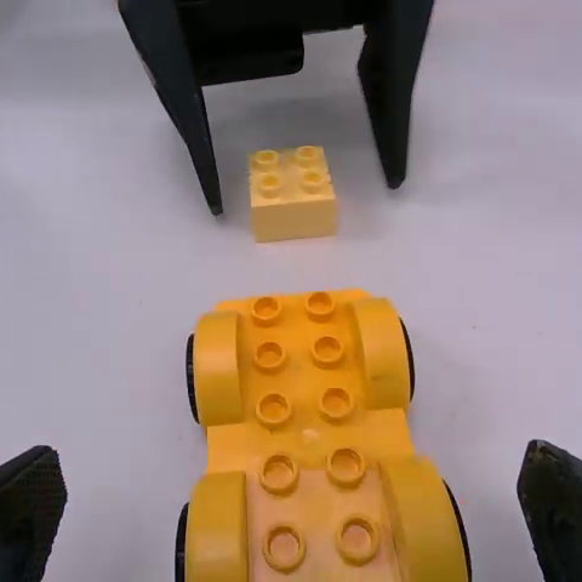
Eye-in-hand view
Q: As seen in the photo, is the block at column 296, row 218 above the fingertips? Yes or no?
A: yes
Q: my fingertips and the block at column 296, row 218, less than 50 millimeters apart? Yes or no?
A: no
